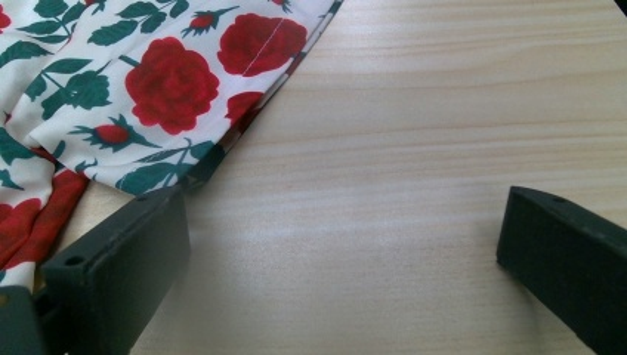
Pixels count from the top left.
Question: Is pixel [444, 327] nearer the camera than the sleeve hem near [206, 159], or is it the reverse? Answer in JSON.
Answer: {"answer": "pixel [444, 327]"}

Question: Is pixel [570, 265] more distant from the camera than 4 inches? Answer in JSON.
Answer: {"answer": false}

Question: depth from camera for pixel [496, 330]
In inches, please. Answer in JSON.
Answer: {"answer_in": 3}

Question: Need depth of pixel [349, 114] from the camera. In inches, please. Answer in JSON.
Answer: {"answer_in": 5}

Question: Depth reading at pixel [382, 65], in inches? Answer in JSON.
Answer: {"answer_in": 5}

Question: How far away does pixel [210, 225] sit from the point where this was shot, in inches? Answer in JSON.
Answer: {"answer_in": 4}

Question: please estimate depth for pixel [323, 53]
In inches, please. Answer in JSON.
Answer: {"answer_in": 5}

